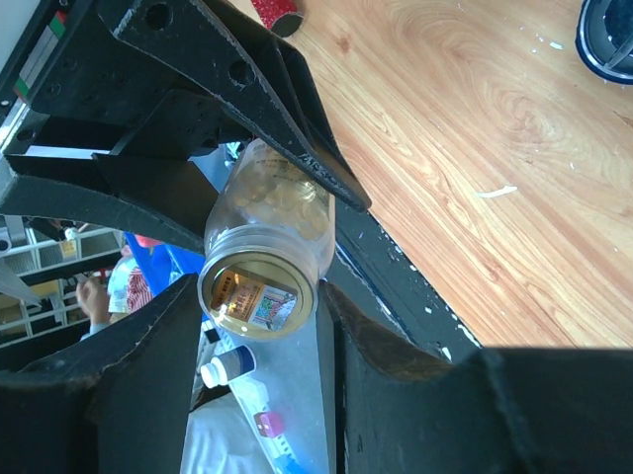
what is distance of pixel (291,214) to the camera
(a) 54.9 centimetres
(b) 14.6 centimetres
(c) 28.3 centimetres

(b)

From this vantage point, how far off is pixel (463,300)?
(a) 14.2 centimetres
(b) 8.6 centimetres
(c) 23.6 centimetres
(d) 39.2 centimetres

(d)

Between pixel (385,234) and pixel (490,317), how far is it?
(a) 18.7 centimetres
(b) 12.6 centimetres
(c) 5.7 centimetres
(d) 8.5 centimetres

(b)

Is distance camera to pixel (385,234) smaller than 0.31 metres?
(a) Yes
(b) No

(b)

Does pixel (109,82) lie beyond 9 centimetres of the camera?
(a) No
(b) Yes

(b)

